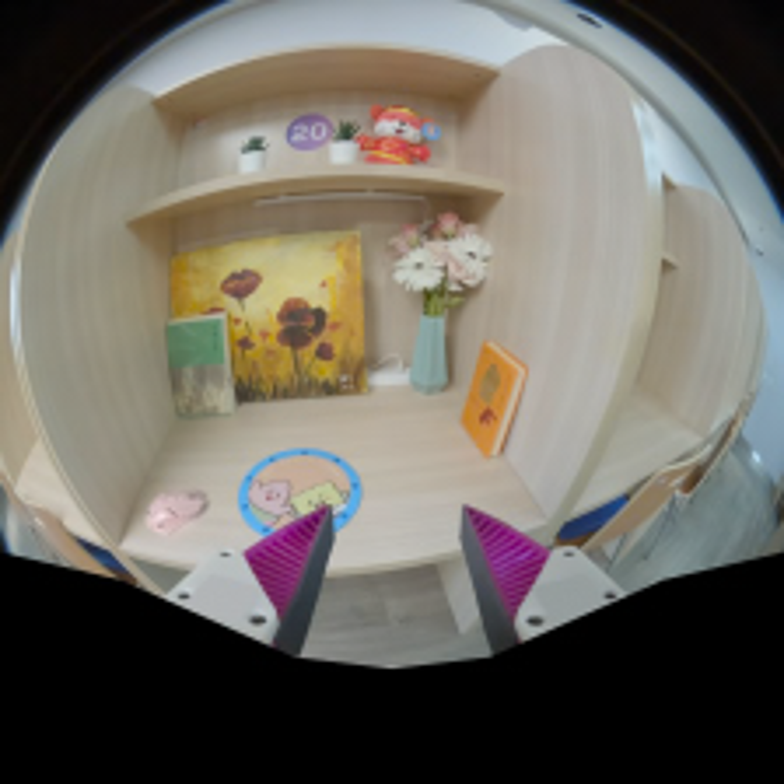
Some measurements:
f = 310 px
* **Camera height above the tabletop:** 399 millimetres
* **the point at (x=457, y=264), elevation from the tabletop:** 336 millimetres
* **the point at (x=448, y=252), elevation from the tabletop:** 359 millimetres
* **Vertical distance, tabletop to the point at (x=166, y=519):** 26 millimetres
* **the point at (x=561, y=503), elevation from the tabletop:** 51 millimetres
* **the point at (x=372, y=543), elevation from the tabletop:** 0 millimetres
